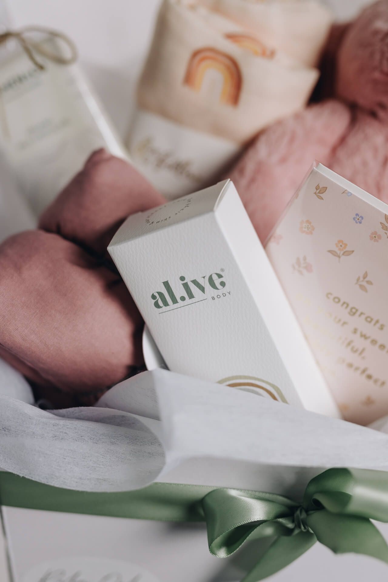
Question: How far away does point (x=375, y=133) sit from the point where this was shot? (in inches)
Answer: Roughly 14.0 inches

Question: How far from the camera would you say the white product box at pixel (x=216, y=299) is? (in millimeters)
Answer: Roughly 273 millimeters

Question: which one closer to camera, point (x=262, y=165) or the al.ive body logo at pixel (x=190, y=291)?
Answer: The al.ive body logo at pixel (x=190, y=291)

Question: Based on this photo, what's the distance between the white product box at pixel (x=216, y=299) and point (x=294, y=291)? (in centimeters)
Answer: Roughly 5.2 centimeters

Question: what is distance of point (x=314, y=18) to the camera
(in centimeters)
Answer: Roughly 38.8 centimeters

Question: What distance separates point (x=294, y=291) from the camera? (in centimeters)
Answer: Roughly 30.4 centimeters

